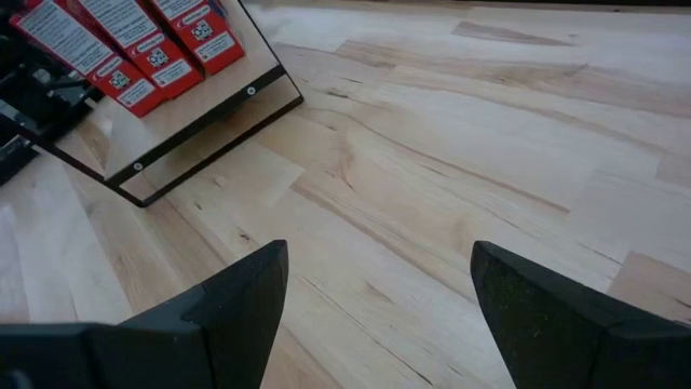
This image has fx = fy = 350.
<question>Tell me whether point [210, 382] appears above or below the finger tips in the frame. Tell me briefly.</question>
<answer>Point [210, 382] appears below the finger tips in the frame.</answer>
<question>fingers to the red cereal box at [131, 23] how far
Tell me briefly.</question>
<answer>Approximately 341 mm.</answer>
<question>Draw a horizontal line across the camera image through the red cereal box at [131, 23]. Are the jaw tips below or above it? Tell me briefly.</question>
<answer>In the camera image, the jaw tips are below the red cereal box at [131, 23].</answer>
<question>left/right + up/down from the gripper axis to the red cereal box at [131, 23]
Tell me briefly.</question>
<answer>Move 210 mm left and 92 mm up.</answer>
